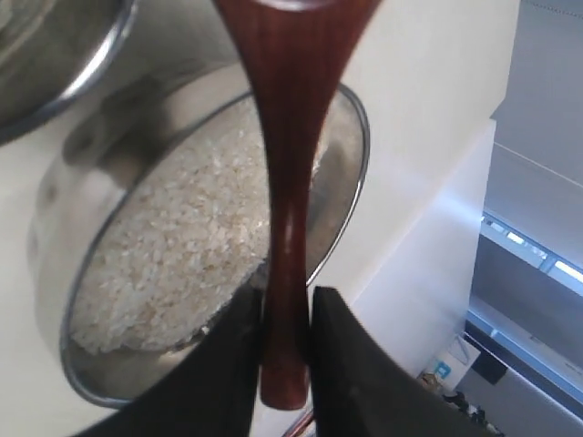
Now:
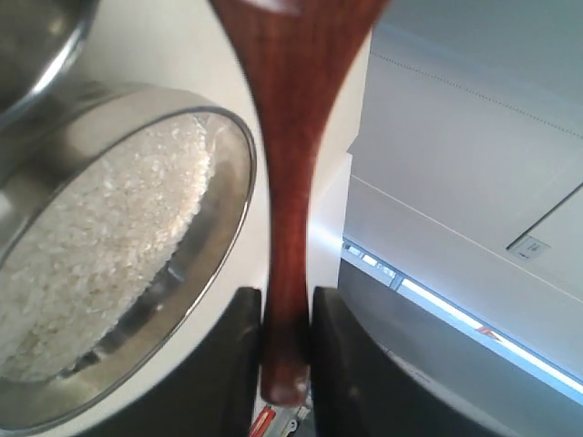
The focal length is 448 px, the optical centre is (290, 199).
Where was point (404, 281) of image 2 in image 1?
[558, 264]
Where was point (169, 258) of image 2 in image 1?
hidden
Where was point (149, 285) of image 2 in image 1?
[262, 262]
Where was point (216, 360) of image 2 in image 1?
on the gripper
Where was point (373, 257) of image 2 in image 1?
[519, 235]
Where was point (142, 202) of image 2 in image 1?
[251, 180]
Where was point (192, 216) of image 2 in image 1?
hidden
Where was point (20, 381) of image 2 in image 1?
[140, 349]
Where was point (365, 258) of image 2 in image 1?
[510, 235]
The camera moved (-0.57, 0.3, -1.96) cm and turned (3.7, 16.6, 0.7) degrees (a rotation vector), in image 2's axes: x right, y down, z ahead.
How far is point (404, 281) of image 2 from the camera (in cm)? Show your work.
In image 1: (558, 264)
Lens distortion: small
Corrected for the turn = (558, 264) rotated by (-3.7, -16.6, -0.7) degrees = (407, 283)
Disparity in x = 407 - 404 = 3 px, too small to triangulate
Estimated depth: about 230.2 cm
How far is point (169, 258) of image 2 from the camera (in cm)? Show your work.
In image 1: hidden, so can't triangulate
Estimated depth: about 23.2 cm
